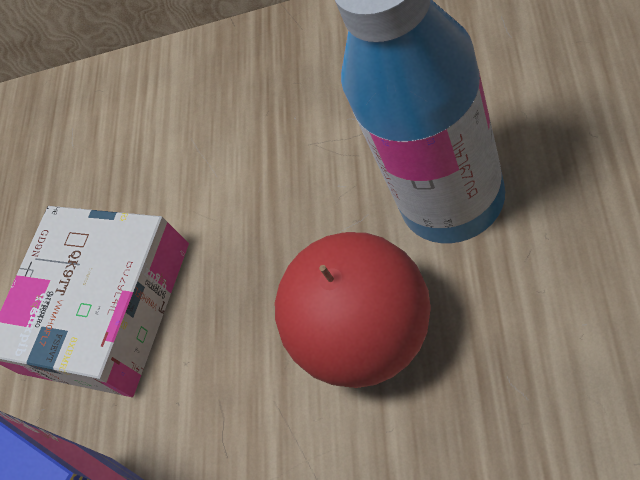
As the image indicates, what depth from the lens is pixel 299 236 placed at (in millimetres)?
384

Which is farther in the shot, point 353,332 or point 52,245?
point 52,245

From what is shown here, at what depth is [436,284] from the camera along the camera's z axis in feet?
1.144

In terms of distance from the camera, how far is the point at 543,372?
1.036 feet

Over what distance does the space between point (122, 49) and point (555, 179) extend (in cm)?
28.5

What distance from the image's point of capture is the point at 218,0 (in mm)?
661

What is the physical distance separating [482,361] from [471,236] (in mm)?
59

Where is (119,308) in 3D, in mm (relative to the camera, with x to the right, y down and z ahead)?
(-92, 32, 360)

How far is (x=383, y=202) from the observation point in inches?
14.87

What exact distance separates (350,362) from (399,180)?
77 millimetres

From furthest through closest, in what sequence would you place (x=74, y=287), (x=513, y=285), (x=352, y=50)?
(x=74, y=287)
(x=513, y=285)
(x=352, y=50)

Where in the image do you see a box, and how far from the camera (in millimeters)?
(90, 298), 368 millimeters

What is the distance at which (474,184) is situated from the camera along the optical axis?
0.321 meters

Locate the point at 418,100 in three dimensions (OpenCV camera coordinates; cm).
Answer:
(3.4, -4.8, 27.1)

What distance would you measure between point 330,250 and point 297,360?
4.6cm

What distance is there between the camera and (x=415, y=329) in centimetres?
30.3

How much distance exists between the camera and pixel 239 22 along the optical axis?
470 mm

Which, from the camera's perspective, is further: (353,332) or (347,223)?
(347,223)
